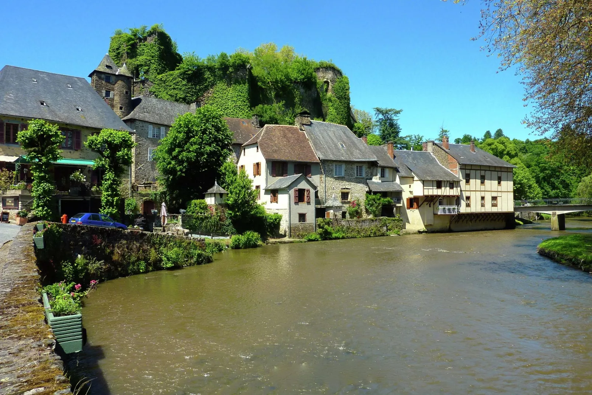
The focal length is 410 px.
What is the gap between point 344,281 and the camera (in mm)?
16969

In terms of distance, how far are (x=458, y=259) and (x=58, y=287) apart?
19.9 metres

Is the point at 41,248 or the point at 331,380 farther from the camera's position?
the point at 41,248

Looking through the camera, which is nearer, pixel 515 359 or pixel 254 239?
pixel 515 359

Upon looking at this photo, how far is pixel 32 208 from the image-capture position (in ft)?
72.8

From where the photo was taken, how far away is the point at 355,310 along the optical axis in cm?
1247

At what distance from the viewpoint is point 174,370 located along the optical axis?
26.6ft

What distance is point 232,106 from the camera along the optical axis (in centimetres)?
5000

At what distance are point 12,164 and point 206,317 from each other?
22613 millimetres

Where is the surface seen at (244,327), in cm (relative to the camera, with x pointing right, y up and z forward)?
(-136, -346, 1087)

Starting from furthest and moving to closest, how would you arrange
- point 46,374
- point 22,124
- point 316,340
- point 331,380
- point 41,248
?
point 22,124 > point 41,248 > point 316,340 > point 331,380 > point 46,374

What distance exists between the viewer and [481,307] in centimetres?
1275

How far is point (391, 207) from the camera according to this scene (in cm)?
4059

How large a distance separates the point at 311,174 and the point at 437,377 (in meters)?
29.3

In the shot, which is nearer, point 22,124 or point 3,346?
point 3,346

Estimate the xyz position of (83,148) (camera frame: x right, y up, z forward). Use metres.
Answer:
(-15.83, 3.67, 30.30)

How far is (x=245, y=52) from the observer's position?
2539 inches

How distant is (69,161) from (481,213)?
39.9 metres

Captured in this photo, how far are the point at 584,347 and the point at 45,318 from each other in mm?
10958

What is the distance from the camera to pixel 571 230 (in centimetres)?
4094

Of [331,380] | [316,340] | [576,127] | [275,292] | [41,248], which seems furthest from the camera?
[576,127]

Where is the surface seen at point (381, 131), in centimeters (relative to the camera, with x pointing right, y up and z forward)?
(1445, 1120, 6888)

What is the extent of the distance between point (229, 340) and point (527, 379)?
6.38m
